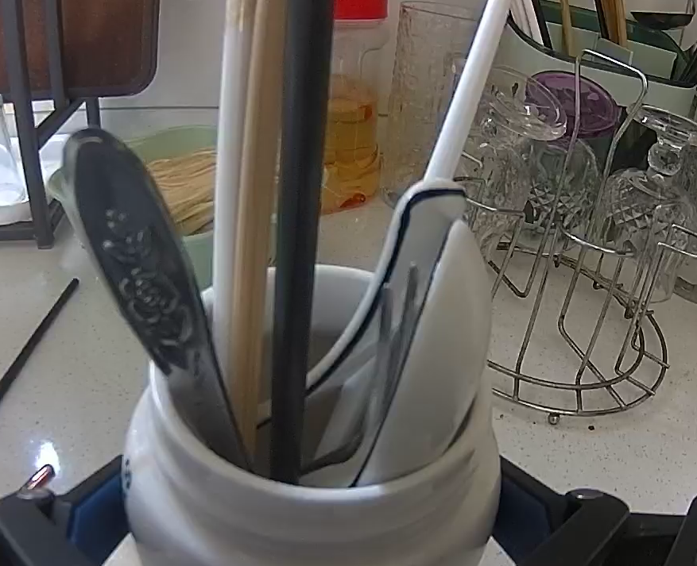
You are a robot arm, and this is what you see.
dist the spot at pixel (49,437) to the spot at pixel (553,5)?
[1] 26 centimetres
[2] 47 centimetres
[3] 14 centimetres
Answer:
[2]
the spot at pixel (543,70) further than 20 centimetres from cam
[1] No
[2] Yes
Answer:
[2]
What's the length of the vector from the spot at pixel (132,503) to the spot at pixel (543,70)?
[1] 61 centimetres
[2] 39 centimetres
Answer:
[2]
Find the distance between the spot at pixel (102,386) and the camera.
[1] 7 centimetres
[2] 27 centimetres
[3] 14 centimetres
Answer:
[2]
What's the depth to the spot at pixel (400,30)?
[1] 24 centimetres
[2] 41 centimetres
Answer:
[2]
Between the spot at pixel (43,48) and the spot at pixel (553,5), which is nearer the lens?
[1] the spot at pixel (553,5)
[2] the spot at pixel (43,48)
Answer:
[2]
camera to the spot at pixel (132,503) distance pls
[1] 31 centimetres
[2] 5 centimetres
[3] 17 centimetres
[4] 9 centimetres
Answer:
[4]
